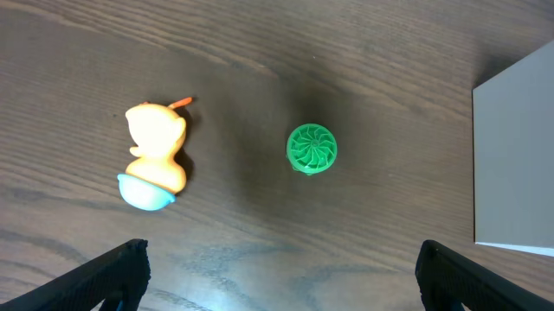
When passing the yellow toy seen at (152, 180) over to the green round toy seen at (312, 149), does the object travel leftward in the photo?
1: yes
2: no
2: no
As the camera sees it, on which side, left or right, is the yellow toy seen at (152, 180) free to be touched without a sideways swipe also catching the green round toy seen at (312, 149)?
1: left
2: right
1: left
